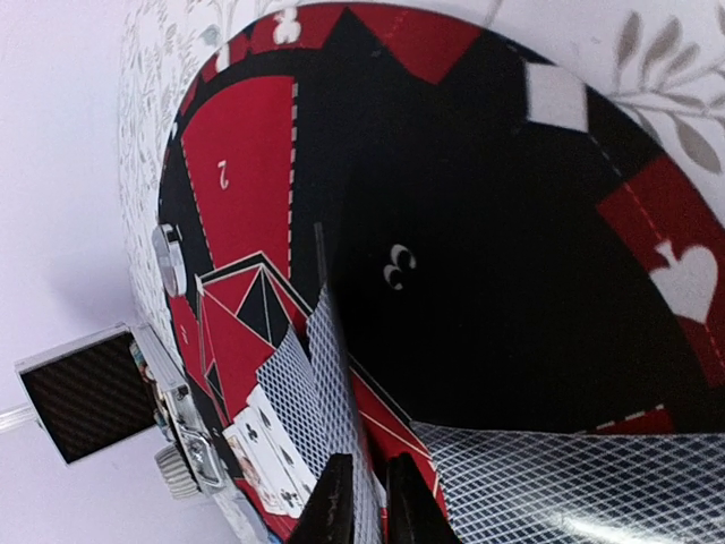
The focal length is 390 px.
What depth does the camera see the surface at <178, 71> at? Around 20.9 cm
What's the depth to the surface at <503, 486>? Around 9.2 cm
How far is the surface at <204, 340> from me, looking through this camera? Around 28.1 cm
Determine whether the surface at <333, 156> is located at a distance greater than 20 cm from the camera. Nope
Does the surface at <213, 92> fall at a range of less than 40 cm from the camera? Yep
